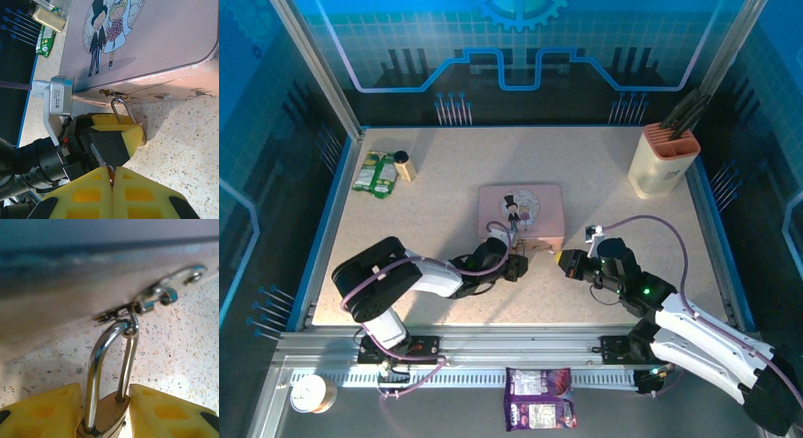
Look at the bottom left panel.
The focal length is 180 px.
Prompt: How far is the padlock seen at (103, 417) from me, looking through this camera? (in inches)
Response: 3.5

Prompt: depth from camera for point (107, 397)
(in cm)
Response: 10.4

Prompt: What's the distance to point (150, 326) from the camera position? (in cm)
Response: 14.2

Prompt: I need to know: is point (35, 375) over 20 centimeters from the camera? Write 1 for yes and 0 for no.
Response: 0

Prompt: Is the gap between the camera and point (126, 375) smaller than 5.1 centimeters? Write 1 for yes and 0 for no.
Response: 0

